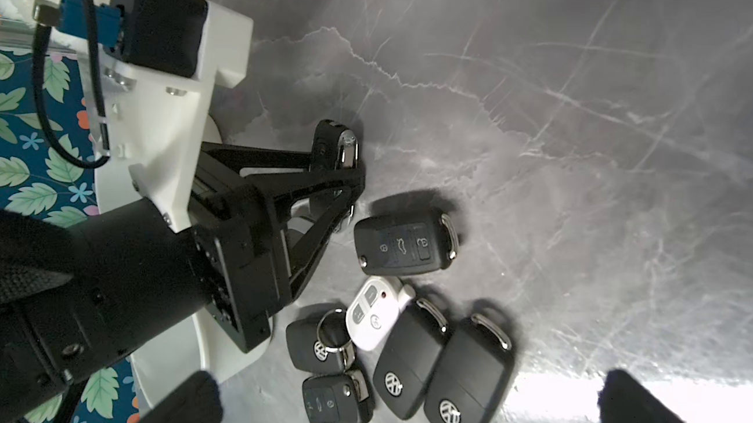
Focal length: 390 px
the small car key at 402,242 physical width ... 32 millimetres
